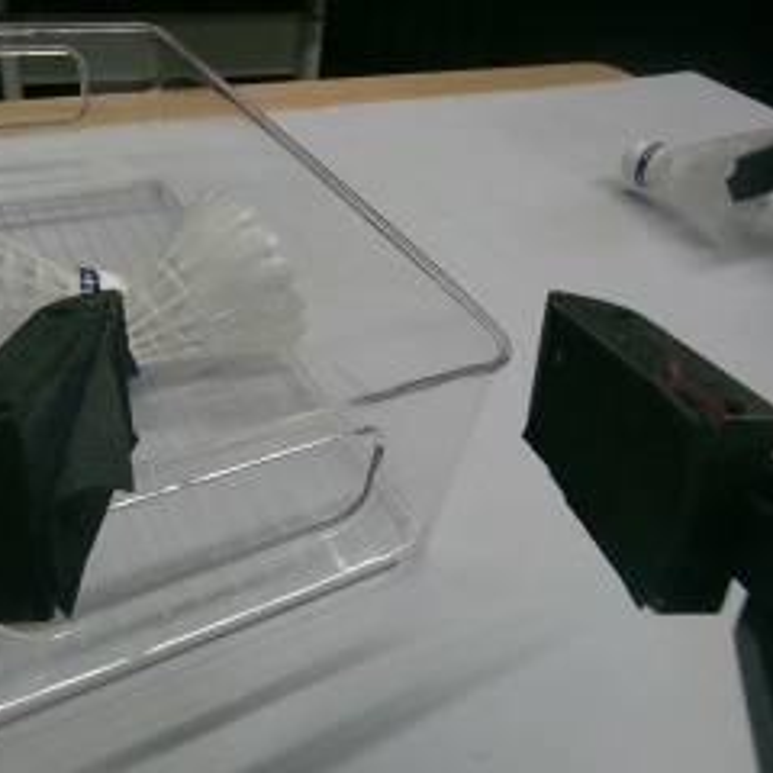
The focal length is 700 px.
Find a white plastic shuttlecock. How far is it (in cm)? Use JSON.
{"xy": [681, 175], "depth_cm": 39.2}
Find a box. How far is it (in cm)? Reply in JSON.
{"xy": [301, 442], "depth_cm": 14.3}
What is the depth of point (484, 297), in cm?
32.3
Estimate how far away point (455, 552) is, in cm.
21.3
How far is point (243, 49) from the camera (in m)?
1.714
